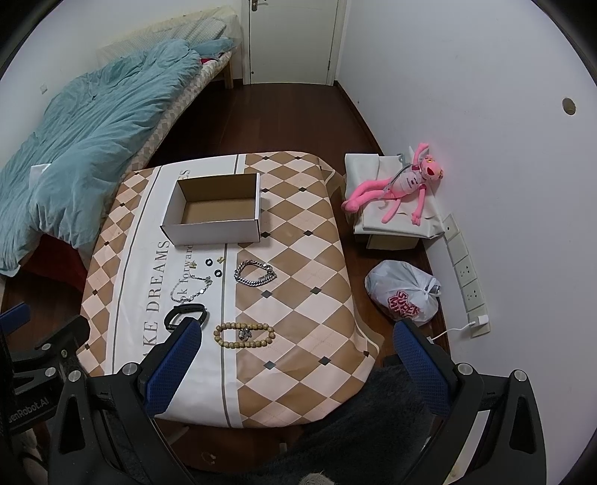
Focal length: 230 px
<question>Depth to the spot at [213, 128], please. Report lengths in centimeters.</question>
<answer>139.3 centimeters</answer>
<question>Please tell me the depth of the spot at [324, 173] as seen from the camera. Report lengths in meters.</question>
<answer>0.612 meters</answer>
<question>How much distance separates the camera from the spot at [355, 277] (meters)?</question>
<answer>0.889 meters</answer>
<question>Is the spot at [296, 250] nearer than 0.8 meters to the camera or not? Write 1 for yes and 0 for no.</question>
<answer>1</answer>
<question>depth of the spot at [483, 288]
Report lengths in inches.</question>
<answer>21.3 inches</answer>
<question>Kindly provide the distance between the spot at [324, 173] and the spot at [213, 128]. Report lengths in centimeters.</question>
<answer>122.9 centimeters</answer>
